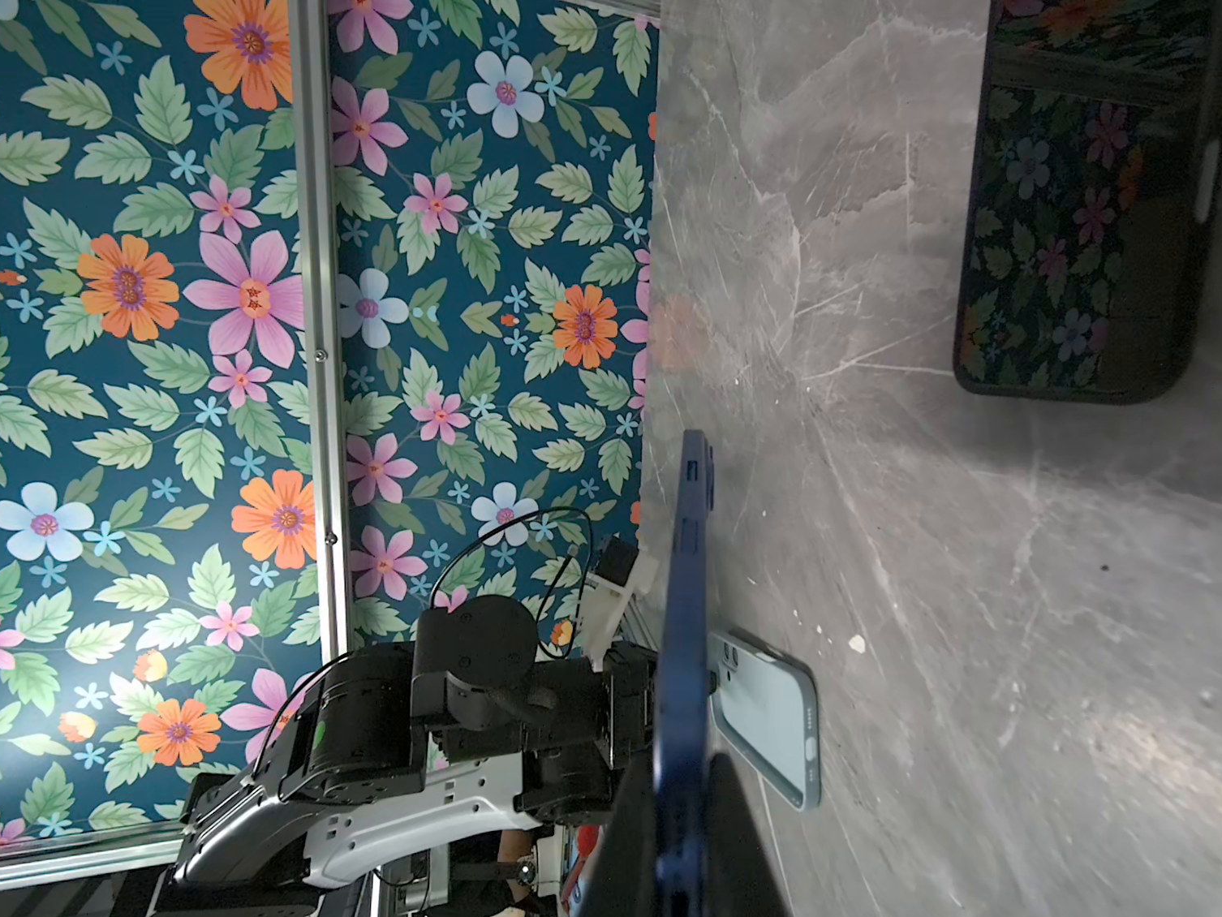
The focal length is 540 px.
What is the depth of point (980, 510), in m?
0.21
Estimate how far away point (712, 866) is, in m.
0.07
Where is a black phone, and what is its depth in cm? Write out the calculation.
Location: (1113, 79)
Endpoints: (972, 179), (1212, 208)
Span in pixels = √((1212 − 972)² + (208 − 179)²) = 242 px
True span ≈ 7.3 cm
Depth = focal length × true span ÷ span in pixels = 540 × 7.3 ÷ 242 = 16.3 cm
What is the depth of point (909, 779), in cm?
24.4
